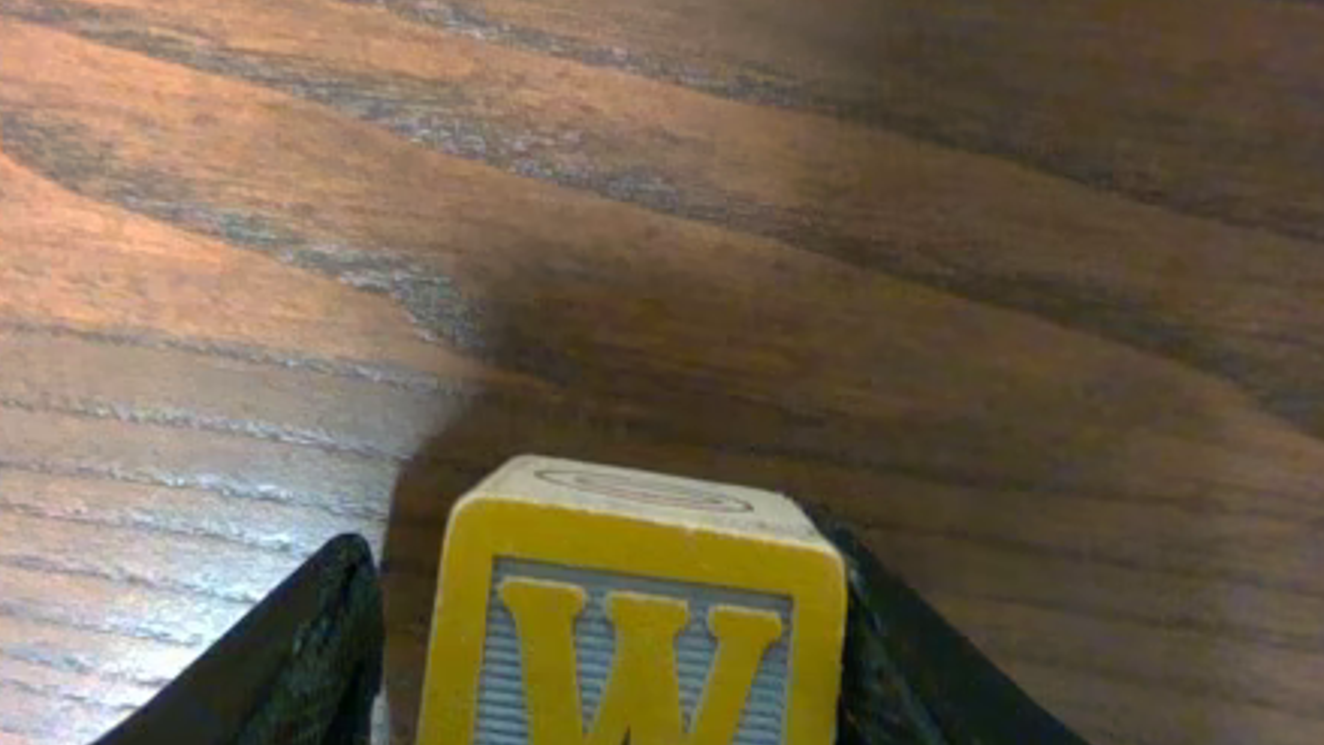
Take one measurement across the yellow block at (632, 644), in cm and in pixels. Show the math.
True size ≈ 2.9 cm
Endpoints: (433, 626), (838, 664)
Apparent size = sqrt((838 - 433)^2 + (664 - 626)^2) = 407 px
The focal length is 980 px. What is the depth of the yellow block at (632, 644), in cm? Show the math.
Distance from the camera = focal length * true size / apparent size = 980 * 2.9 / 407 = 7.0 cm
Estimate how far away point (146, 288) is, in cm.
10.7
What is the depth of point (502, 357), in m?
0.104
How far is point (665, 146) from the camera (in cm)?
10.5
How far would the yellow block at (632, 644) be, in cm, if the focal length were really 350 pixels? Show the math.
Distance from the camera = focal length * true size / apparent size = 350 * 2.9 / 407 = 2.5 cm
